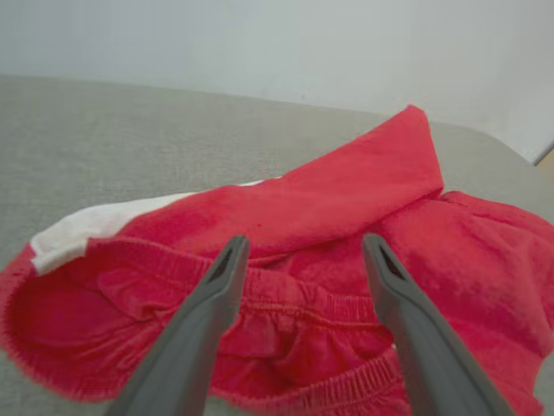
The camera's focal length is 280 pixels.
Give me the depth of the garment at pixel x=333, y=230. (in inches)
6.2 inches

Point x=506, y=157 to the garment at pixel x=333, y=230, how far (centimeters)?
47.4 centimeters

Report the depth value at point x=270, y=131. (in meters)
0.290 meters

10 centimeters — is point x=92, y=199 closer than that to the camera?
no

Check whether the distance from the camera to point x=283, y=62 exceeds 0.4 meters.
yes

